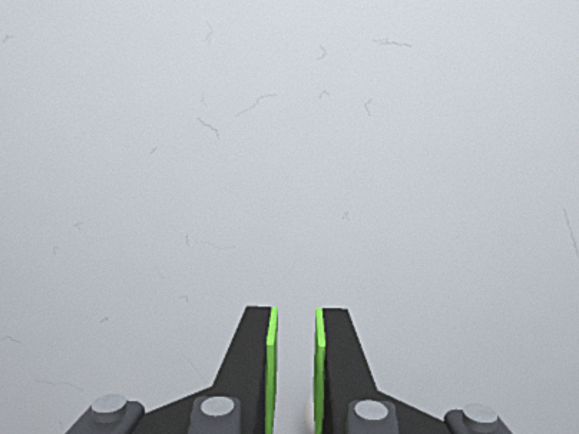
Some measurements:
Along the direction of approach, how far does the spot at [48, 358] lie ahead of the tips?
Approx. 10.9 centimetres.
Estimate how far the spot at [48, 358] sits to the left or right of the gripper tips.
Probably 11.6 centimetres left.
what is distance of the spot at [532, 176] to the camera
Roughly 21.5 centimetres.
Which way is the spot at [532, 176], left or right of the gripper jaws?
Pretty sure it's right.
